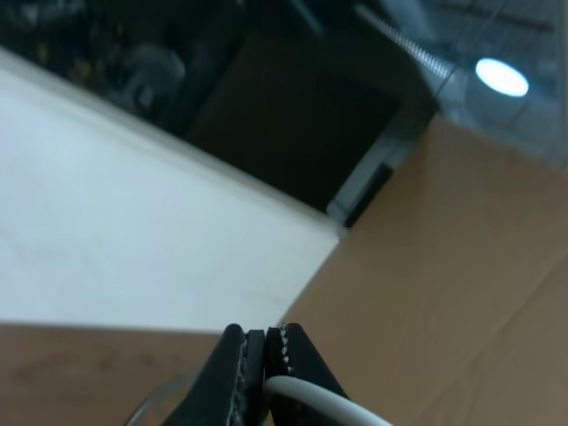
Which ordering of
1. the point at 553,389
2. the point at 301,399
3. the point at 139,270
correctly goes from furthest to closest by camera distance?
the point at 553,389 > the point at 139,270 > the point at 301,399

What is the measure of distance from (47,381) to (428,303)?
0.78 m

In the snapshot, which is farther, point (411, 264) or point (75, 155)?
point (411, 264)

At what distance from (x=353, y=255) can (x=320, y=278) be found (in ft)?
0.39

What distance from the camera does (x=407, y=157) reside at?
3.399ft

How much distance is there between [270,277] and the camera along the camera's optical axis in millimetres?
956

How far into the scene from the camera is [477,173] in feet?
3.00

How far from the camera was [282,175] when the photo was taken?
85.0 cm

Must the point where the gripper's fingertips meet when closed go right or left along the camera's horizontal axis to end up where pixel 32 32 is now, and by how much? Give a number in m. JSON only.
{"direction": "left", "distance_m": 0.316}

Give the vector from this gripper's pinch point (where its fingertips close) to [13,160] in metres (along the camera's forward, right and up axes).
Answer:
(0.376, -0.340, 0.102)

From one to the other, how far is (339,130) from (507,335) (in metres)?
0.55

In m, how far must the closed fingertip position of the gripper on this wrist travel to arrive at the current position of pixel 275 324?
1.03

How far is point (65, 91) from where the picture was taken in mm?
486

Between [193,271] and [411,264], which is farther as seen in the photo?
[411,264]

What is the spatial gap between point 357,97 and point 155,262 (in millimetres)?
560

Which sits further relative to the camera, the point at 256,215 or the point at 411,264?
the point at 411,264

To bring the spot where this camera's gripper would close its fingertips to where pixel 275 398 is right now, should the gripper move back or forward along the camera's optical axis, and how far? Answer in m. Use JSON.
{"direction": "back", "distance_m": 0.020}

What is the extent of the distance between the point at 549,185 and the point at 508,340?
33.2 centimetres

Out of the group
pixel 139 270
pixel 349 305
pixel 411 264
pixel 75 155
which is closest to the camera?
pixel 75 155

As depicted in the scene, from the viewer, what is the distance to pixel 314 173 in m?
0.91

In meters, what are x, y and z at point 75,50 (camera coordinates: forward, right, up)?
(0.508, -0.285, 0.222)

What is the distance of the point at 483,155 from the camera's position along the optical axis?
91.6 centimetres

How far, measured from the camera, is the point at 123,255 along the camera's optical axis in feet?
2.12

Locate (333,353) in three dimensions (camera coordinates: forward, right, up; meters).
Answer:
(1.012, 0.127, -0.368)

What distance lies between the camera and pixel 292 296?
1.07m

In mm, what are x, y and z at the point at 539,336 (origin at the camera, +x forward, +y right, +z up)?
(768, 497, -242)

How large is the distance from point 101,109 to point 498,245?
819 millimetres
